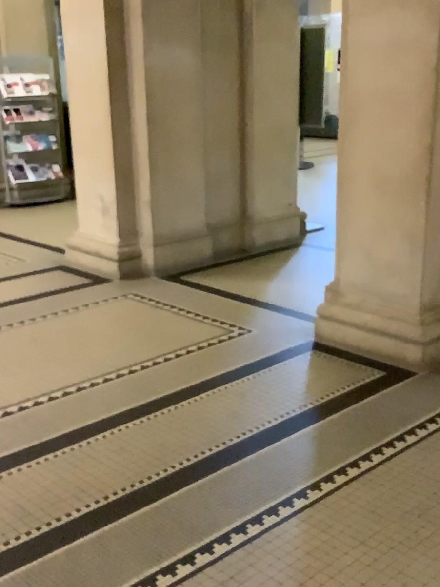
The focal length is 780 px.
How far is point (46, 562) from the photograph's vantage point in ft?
8.19

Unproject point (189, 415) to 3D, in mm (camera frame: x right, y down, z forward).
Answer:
(-140, 555, 3550)

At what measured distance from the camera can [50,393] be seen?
3812mm

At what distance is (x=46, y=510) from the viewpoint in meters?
2.78

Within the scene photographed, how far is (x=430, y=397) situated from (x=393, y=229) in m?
0.92

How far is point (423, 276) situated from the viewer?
13.1 feet

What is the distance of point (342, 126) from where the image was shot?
4188 mm

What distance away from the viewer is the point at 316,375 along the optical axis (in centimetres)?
398

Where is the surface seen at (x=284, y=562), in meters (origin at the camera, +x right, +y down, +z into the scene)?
(0.20, 0.85, 2.47)

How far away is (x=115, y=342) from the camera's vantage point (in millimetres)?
4476

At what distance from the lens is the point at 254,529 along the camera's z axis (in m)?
2.65

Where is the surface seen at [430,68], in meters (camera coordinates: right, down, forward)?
(1.00, -1.07, 3.73)

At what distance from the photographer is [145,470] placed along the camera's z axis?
3.07 metres
